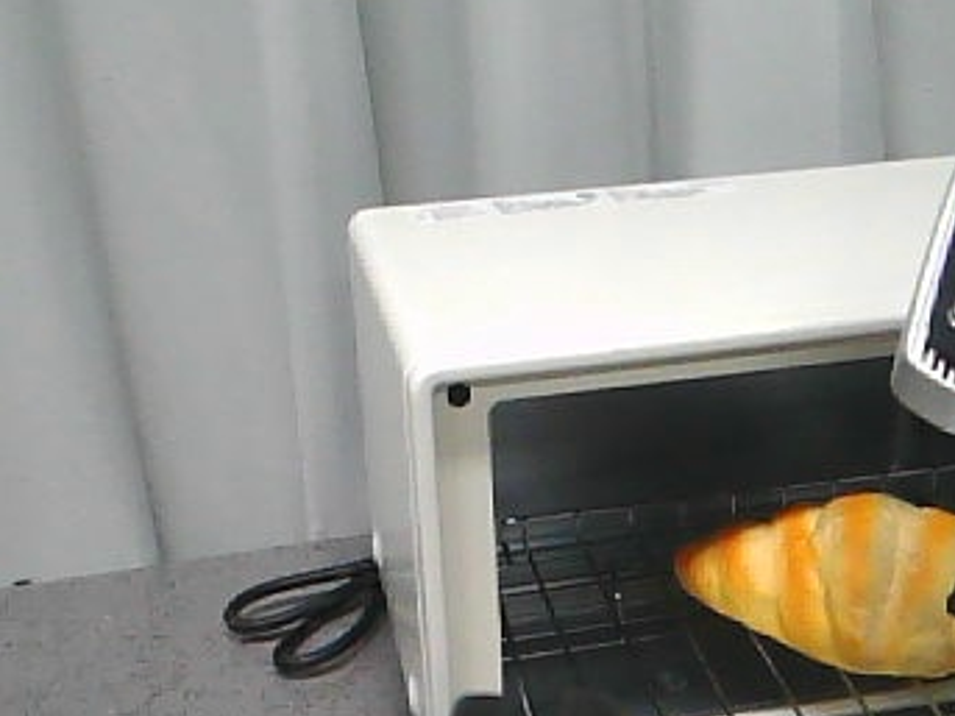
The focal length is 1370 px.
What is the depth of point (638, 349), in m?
0.428
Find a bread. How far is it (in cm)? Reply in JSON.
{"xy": [845, 578], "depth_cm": 46.7}
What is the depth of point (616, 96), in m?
0.727
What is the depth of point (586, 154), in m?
0.725
